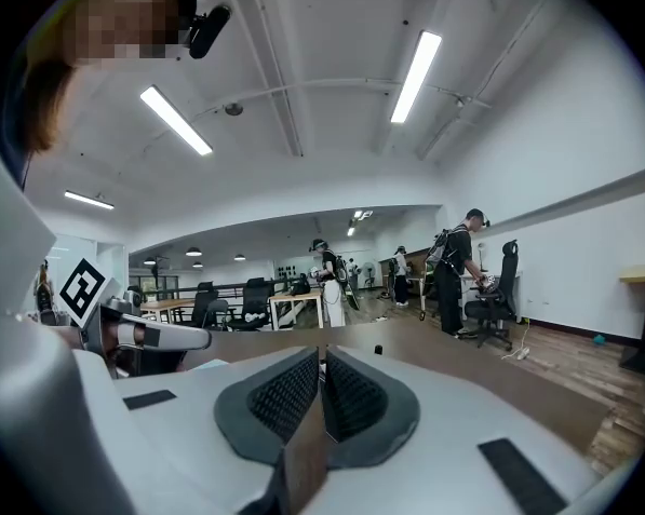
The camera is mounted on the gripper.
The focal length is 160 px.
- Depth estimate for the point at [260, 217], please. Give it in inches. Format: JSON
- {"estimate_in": 116.8}
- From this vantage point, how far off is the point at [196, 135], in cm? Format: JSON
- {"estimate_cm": 145.2}
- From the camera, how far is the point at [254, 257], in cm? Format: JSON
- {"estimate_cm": 485.0}
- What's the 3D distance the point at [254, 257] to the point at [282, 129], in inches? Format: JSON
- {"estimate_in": 142.9}
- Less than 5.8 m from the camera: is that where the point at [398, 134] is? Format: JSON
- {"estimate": true}
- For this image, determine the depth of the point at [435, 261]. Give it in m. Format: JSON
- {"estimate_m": 1.572}
